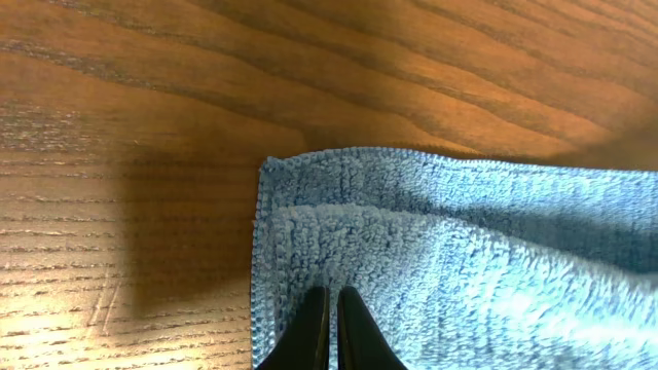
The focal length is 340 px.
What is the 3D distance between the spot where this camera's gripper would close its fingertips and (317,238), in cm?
2.0

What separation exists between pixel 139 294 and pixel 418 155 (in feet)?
0.341

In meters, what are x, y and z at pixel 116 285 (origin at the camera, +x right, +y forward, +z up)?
(-0.061, 0.094, -0.028)

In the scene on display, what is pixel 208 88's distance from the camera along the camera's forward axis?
0.099 m

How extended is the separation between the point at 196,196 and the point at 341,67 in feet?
0.211

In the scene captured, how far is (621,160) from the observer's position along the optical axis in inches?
7.60

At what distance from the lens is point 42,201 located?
0.280ft

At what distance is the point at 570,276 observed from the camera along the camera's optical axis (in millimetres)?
135

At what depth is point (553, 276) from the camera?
13.3cm

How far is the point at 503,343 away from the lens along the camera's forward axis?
13.7 cm

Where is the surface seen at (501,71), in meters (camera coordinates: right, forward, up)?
(0.075, 0.146, 0.050)

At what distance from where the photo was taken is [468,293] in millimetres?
126

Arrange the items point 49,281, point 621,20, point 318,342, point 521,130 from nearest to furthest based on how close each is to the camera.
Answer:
point 318,342 < point 49,281 < point 521,130 < point 621,20

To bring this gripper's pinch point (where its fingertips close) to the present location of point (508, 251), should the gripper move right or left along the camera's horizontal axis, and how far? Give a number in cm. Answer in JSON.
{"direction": "right", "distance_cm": 6.8}

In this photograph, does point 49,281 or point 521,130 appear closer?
point 49,281

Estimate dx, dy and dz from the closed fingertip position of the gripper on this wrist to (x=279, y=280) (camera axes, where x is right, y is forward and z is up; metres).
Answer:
(-0.015, 0.008, 0.004)

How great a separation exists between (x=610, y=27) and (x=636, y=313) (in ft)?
0.473

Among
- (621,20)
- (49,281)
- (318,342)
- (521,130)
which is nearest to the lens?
(318,342)

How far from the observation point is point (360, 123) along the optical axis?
0.396 ft

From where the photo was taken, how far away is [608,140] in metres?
0.185

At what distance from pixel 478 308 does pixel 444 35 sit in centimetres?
10.8

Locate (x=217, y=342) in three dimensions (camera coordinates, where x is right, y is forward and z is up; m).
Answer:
(-0.037, 0.108, -0.051)

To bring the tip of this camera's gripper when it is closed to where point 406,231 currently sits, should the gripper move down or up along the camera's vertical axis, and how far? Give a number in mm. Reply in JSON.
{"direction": "up", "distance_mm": 18}

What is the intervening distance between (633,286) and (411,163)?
0.386 ft

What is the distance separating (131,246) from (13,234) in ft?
0.086

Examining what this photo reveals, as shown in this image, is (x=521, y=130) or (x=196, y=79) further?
(x=521, y=130)
